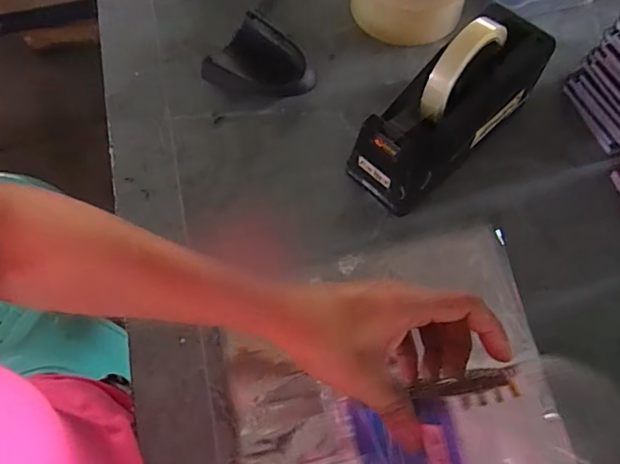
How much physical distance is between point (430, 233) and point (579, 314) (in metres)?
0.148

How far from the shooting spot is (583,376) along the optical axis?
425 millimetres

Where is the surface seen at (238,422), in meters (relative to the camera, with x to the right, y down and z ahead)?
(-0.059, 0.156, 0.409)

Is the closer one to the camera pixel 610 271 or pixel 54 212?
pixel 54 212

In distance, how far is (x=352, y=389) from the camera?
26.8cm

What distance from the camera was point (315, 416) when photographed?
0.407 m

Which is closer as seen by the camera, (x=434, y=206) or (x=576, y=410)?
(x=576, y=410)

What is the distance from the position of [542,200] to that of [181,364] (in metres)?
0.372

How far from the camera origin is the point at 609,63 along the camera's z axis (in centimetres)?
47.9

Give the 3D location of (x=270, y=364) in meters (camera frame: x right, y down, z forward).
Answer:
(-0.034, 0.112, 0.421)

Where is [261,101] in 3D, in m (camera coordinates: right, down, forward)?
(-0.052, -0.142, 0.541)

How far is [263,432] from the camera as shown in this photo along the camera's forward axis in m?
0.405

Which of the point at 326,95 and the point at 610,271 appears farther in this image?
the point at 326,95

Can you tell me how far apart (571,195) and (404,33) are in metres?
0.260

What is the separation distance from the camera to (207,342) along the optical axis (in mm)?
432

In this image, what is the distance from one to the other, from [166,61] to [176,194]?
178 millimetres

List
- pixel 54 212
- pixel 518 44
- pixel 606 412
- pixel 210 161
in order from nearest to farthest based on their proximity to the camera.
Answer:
pixel 54 212 → pixel 606 412 → pixel 518 44 → pixel 210 161

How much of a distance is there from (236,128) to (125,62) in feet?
0.523

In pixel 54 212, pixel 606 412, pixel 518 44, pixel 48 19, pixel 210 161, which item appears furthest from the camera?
pixel 48 19

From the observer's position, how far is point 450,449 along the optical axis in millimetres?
255

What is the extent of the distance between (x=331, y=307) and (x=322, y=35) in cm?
41.4

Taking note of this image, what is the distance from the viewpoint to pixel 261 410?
41.1cm

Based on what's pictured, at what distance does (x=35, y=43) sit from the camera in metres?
1.705
